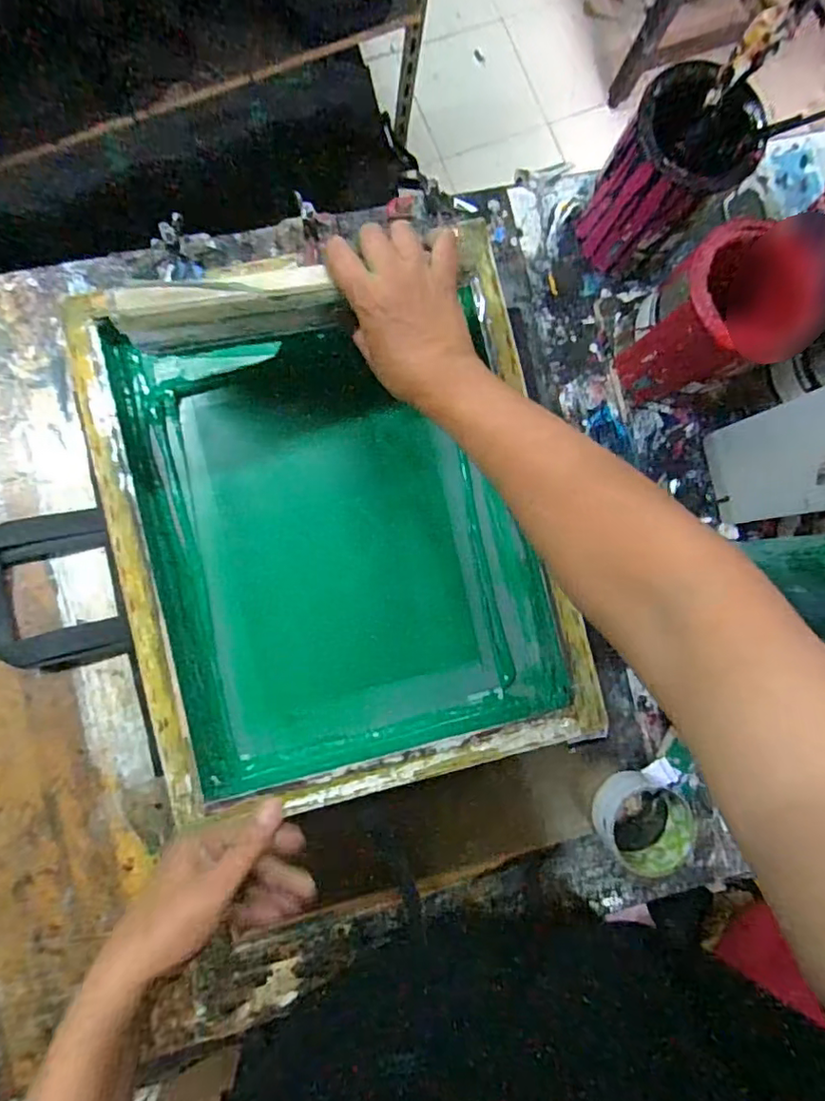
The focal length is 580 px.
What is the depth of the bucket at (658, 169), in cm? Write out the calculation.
Edges: (720, 65), (607, 276)
Physical span ≈ 21.9 cm
Apparent span = √((720 - 607)² + (276 - 65)²) = 239 px
Distance = focal length × physical span / apparent span = 580 × 21.9 / 239 = 53.1 cm
